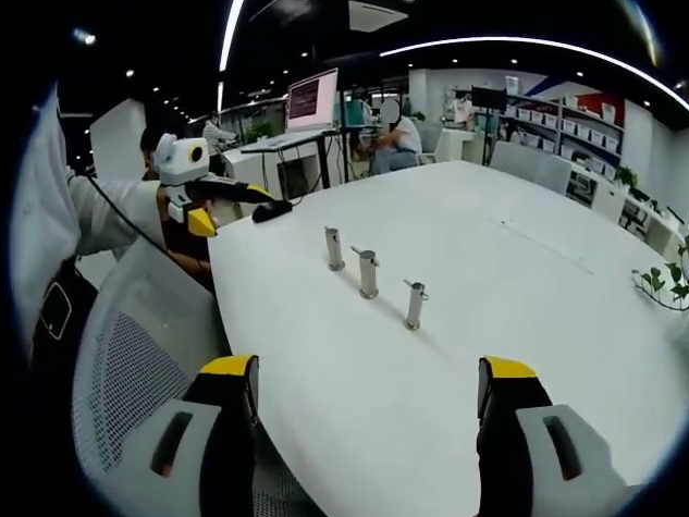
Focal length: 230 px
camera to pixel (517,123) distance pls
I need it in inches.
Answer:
The camera is 120.7in from pixel (517,123).
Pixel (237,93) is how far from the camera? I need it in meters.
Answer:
About 3.981m.
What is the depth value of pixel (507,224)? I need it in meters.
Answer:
It's 0.438m away.
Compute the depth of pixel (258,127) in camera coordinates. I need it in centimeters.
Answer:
277.2cm or so.
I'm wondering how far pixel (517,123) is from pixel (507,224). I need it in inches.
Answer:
It's about 192.5in.
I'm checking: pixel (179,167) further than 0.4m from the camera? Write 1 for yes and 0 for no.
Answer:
0
